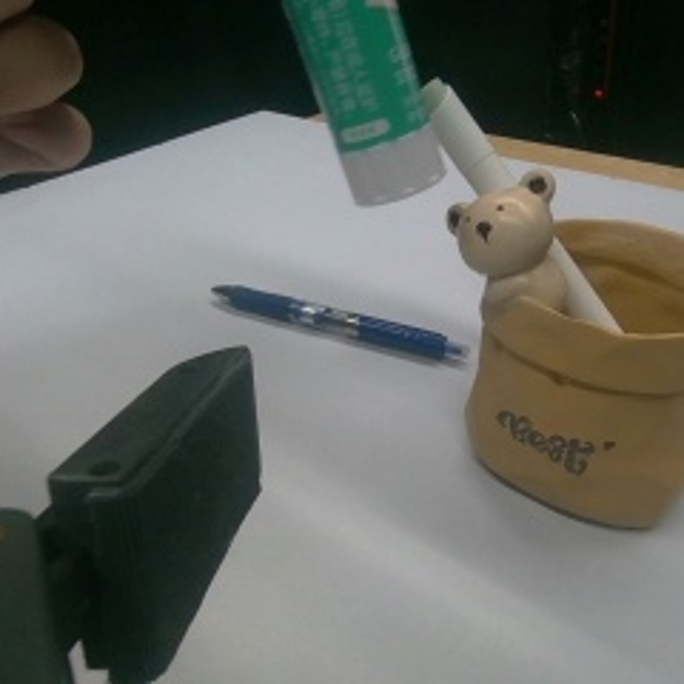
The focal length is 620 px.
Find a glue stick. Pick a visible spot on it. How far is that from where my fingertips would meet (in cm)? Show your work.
Where the fingertips would meet: pixel (474, 377), depth ≈ 11.2 cm
Glue stick: pixel (351, 35), depth ≈ 13.6 cm
Forward = object depth − fingertip depth = 13.6 − 11.2 = 2.4 cm
Right of the fingertips ≈ -2.5 cm
Down from the fingertips ≈ -7.4 cm
Straight-line distance = √(forward² + right² + down²) = √(2.4² + (-2.5)² + (-7.4)²) = 8.2 cm
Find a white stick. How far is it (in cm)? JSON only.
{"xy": [457, 129], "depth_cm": 18.9}
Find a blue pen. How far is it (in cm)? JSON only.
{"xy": [391, 334], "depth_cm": 28.8}
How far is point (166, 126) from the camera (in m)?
1.06
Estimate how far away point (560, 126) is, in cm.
181.5
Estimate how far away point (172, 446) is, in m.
0.07
